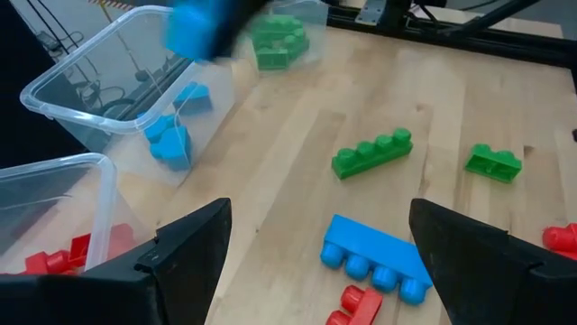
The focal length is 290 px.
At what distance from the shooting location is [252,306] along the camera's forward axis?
341 millimetres

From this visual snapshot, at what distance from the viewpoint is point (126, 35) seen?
464 mm

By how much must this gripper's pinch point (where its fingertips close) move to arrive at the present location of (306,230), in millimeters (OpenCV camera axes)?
(12, 69, 286)

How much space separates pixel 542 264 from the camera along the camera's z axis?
59 mm

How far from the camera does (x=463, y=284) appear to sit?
0.253ft

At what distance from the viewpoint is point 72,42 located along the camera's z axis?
7.648ft

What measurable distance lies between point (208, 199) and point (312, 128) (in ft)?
0.692

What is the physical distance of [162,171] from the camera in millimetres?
431

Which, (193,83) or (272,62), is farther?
(272,62)

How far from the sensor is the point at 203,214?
0.092 metres

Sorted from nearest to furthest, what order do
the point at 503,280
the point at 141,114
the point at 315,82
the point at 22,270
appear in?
the point at 503,280 → the point at 22,270 → the point at 141,114 → the point at 315,82

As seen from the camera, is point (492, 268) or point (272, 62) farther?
point (272, 62)

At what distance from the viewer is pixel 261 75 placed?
0.609 meters

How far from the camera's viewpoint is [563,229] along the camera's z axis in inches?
13.84

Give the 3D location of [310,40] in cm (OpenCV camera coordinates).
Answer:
(4.0, -25.2, 58.7)

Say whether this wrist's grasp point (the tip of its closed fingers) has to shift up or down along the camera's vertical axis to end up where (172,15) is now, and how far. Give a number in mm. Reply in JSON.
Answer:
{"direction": "up", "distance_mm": 132}

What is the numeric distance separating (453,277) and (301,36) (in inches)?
22.15

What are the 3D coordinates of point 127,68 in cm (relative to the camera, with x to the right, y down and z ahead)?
(-27.1, -16.2, 48.3)

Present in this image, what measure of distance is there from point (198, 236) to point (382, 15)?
74.5 centimetres

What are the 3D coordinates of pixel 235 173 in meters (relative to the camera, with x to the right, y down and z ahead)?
(-0.086, 0.013, 0.458)

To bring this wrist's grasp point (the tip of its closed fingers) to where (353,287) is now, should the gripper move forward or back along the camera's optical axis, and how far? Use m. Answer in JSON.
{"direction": "forward", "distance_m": 0.218}

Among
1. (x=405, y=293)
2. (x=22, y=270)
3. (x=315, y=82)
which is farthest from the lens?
(x=315, y=82)

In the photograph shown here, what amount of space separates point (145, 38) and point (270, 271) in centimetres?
43.4

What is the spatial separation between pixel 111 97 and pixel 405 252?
48.9cm

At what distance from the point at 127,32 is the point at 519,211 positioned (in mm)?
644

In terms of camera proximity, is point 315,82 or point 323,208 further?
point 315,82

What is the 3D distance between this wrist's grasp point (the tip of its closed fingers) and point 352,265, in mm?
256
